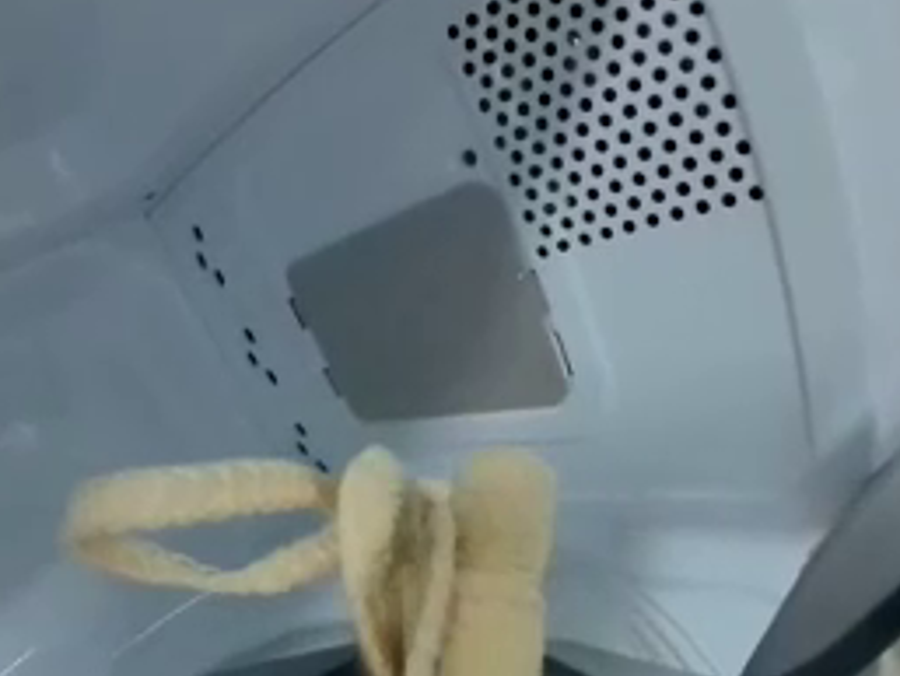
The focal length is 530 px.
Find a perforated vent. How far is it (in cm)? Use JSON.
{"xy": [600, 78], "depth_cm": 10.4}
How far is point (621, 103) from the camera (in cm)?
10.4
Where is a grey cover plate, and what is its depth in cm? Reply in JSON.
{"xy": [428, 302], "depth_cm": 16.3}
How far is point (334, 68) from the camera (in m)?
0.138
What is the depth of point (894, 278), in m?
0.090
